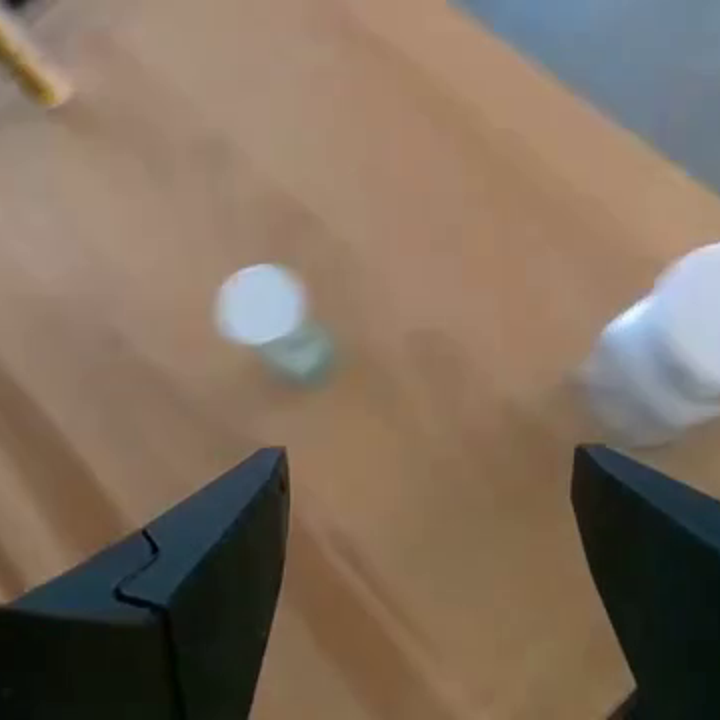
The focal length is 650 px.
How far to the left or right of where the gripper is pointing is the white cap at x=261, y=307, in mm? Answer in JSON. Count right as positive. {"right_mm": -48}
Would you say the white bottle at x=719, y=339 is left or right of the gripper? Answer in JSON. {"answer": "right"}
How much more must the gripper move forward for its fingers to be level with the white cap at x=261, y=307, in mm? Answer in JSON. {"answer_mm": 98}
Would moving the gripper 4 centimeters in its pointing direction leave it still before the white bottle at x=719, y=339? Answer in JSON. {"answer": true}
